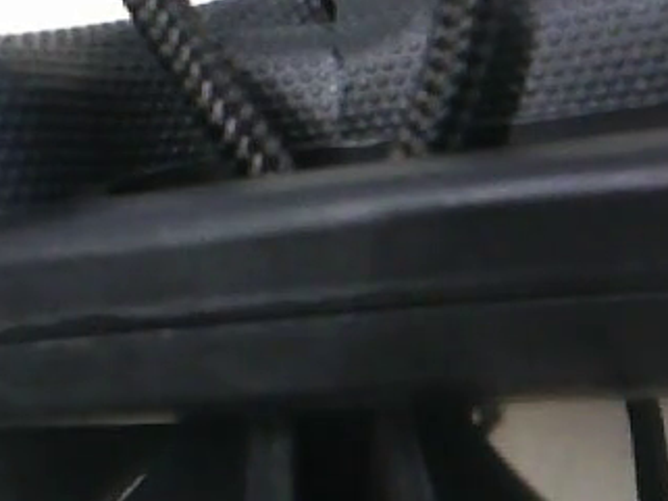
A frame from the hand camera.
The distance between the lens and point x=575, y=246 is 8 centimetres.
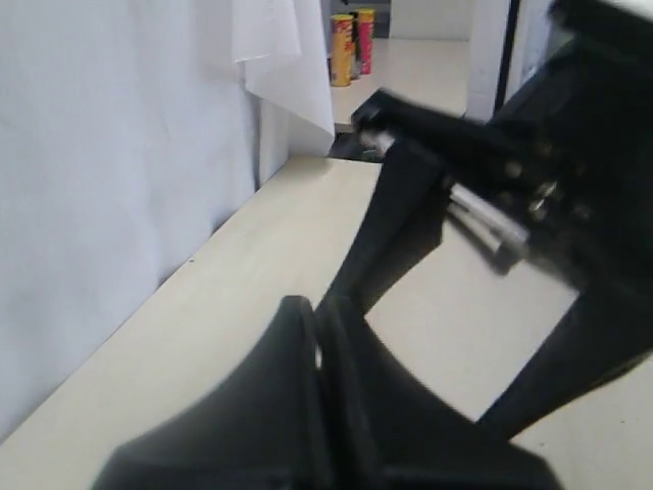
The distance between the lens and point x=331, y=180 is 100 centimetres.
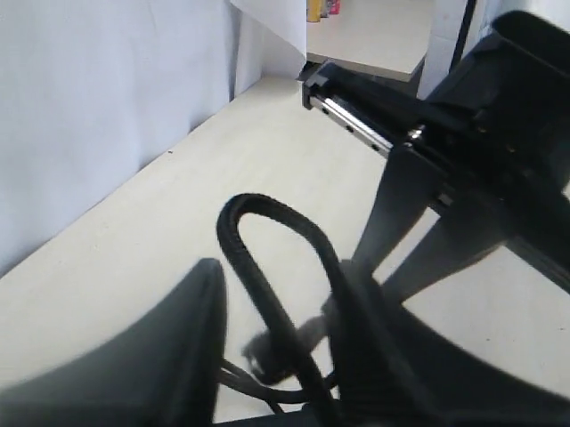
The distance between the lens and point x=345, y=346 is 10 centimetres.
